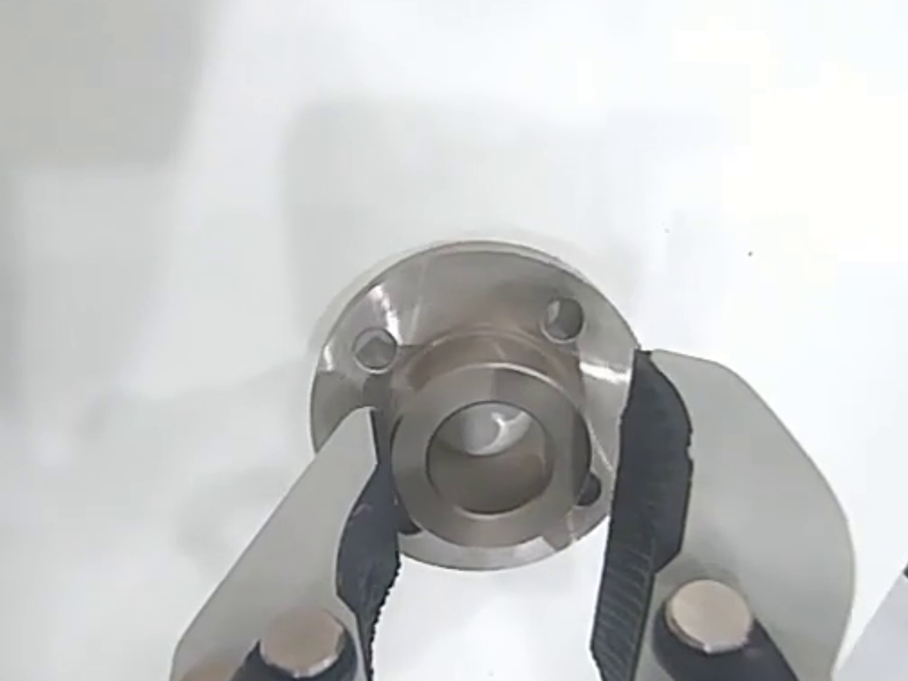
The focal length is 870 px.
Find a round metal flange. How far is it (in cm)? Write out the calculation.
Position in the image: (497, 362)
Opposite edges: (442, 563), (493, 242)
Size in the image = sqrt((493 - 442)^2 + (563 - 242)^2) = 325 px
Physical size: about 5.1 cm
Depth = focal length * physical size / size in the image = 870 * 5.1 / 325 = 13.7 cm
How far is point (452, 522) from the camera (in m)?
0.13
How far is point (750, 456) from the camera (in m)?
0.10
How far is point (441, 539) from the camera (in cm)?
13.5
